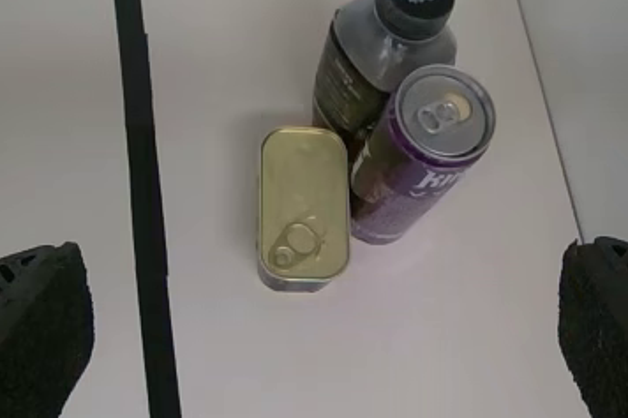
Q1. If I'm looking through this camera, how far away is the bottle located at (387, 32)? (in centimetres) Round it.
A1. 37 centimetres

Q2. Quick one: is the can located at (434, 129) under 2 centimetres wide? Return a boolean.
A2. false

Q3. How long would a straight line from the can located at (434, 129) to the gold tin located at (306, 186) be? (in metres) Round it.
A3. 0.11 metres

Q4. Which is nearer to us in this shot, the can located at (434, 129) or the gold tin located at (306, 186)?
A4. the can

